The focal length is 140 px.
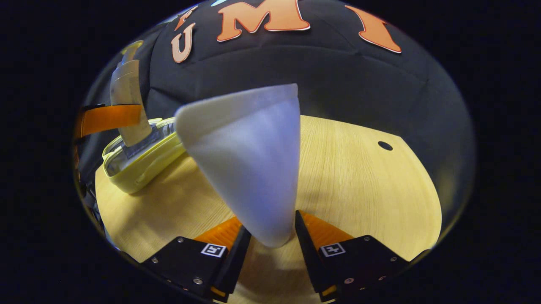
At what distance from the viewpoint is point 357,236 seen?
0.405ft

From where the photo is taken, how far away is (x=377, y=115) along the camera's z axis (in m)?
0.346

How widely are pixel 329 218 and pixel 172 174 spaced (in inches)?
11.75

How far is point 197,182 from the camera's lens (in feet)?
0.695

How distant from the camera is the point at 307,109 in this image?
454 mm

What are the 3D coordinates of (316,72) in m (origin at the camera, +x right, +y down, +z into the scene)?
(0.137, -0.294, 0.330)

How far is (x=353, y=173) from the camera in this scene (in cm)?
22.8

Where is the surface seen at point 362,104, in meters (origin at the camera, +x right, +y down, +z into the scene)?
(0.297, -0.195, 0.347)

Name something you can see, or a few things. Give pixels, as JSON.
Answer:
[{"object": "pump bottle", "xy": [127, 101]}, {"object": "white tube", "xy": [249, 164]}, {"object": "suitcase", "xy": [141, 164]}]

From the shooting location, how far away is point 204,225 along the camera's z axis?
14.4 centimetres

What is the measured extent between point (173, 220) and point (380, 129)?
0.638 meters

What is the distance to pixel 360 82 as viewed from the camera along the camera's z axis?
0.962ft

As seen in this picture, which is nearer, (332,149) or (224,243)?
(224,243)

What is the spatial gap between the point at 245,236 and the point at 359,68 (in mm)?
496

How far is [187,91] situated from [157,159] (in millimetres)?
584

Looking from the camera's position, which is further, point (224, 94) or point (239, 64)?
point (224, 94)

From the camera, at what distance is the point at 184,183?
207mm

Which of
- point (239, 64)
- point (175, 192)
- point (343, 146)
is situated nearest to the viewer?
point (175, 192)
